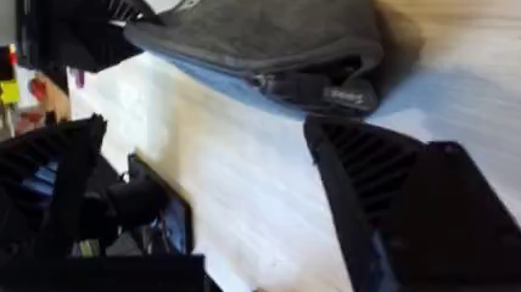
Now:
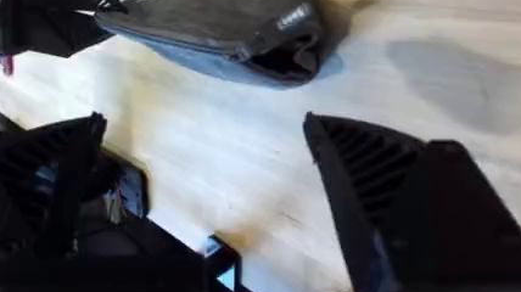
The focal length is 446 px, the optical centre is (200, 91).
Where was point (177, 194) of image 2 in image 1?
[219, 236]
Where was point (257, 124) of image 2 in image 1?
[305, 167]
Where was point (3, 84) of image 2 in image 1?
[76, 96]
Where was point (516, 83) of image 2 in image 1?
out of view
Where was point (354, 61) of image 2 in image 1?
[428, 97]
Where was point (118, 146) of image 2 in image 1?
[167, 173]
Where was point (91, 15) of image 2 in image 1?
[122, 26]
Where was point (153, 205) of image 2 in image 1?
[197, 243]
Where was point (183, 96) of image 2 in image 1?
[226, 124]
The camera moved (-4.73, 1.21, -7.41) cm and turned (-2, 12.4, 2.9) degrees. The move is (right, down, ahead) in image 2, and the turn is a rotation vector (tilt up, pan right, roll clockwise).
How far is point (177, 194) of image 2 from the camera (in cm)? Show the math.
Same point in image 1: (219, 236)
Lens distortion: small
Without the rotation = (219, 236) rotated by (2, -12.4, -2.9) degrees = (129, 222)
Parallax in x = 129 - 177 = -48 px
Pixels from centre = 129 - 200 = -71 px
Depth = (focal length · move right - pixels from centre · move ahead) / parallax = (446 · (-4.73) - (-71) · (-7.41)) / (-48) = (-2109.58 - 526.11) / (-48) = -2635.69 / (-48) = 54.9 cm
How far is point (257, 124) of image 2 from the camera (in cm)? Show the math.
Same point in image 1: (305, 167)
Lens distortion: small
Without the rotation = (305, 167) rotated by (2, -12.4, -2.9) degrees = (210, 146)
Parallax in x = 210 - 257 = -47 px
Pixels from centre = 210 - 200 = 10 px
Depth = (focal length · move right - pixels from centre · move ahead) / parallax = (446 · (-4.73) - 10 · (-7.41)) / (-47) = (-2109.58 - (-74.1)) / (-47) = -2035.48 / (-47) = 43.3 cm
